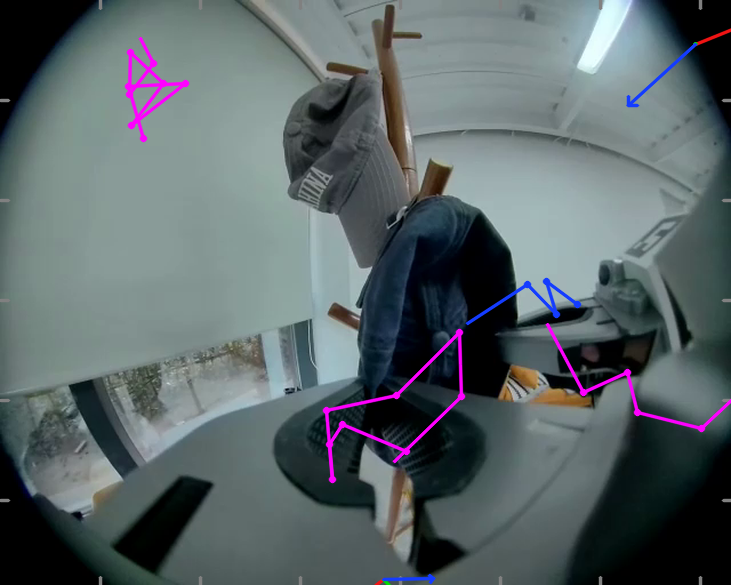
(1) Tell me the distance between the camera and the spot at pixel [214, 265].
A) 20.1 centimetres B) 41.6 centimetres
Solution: B)
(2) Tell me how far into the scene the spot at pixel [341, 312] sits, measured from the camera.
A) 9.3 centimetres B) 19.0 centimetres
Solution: B)
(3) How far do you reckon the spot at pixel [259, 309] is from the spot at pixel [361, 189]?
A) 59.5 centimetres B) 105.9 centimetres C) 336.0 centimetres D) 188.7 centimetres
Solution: A)
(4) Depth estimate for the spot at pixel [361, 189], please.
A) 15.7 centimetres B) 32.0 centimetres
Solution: A)
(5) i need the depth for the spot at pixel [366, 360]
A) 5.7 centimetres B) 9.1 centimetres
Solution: B)
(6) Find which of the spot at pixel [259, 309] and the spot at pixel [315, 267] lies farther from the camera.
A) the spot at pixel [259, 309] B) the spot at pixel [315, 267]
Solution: B)
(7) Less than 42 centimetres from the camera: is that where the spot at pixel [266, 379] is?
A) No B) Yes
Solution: A)
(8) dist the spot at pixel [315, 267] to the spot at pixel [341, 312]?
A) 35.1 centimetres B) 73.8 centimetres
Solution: B)
